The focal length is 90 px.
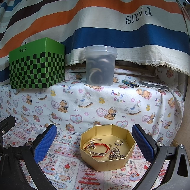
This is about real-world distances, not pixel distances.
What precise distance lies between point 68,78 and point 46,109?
0.142m

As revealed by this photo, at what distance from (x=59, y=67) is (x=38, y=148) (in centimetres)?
25.5

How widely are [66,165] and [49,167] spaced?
3.9 centimetres

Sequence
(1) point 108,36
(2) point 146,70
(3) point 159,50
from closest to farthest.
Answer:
(3) point 159,50, (1) point 108,36, (2) point 146,70

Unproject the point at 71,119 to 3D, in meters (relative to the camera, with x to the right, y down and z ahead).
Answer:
(-0.068, 0.070, 0.243)

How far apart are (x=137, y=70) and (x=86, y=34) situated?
0.750ft

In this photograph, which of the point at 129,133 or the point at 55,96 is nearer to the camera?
the point at 129,133

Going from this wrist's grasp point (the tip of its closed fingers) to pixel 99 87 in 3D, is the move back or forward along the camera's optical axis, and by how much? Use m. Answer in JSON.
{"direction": "forward", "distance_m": 0.088}

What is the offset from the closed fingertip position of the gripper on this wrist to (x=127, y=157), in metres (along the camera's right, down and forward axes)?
(0.060, 0.073, 0.001)

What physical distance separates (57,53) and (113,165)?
0.314 m

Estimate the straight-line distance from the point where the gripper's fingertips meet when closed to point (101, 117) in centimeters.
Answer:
11.1

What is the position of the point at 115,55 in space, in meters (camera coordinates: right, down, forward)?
(0.055, -0.104, 0.217)

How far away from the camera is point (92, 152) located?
0.564 feet

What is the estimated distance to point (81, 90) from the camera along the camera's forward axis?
219 mm

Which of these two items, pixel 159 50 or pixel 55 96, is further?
pixel 55 96

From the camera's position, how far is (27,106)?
246mm

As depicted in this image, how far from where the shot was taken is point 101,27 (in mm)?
217

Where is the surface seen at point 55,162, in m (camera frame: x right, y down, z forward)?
(-0.085, 0.145, 0.141)

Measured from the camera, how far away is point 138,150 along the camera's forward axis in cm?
18.2

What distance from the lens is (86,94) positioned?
222mm

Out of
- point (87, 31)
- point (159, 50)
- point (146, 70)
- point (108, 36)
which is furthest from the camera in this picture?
point (146, 70)

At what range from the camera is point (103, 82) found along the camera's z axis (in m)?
0.228

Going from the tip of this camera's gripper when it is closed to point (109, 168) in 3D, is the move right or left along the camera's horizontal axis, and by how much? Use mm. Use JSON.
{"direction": "right", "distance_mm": 29}

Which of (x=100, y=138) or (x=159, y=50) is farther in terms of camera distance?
(x=100, y=138)

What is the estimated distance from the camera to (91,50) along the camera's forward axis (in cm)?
20.3

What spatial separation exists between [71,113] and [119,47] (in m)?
0.259

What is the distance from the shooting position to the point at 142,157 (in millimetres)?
156
